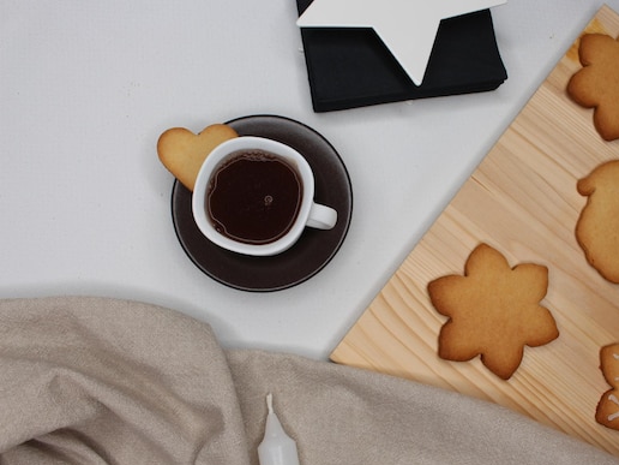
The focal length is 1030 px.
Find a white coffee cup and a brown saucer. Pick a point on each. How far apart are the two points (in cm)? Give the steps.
White coffee cup: at (274, 154), depth ≈ 77.8 cm
Brown saucer: at (311, 238), depth ≈ 81.2 cm
Offset in the image plane ≈ 6.9 cm
Depth offset = 81.2 - 77.8 = 3.4 cm
Distance = √(offset in the image plane² + depth offset²) = √(6.9² + 3.4²) = 7.7 cm
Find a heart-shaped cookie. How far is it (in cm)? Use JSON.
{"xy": [190, 149], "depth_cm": 80.8}
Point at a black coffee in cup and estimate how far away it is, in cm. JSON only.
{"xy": [254, 197], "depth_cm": 78.5}
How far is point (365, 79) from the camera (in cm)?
83.1
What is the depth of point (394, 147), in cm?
86.5
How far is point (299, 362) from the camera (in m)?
0.81
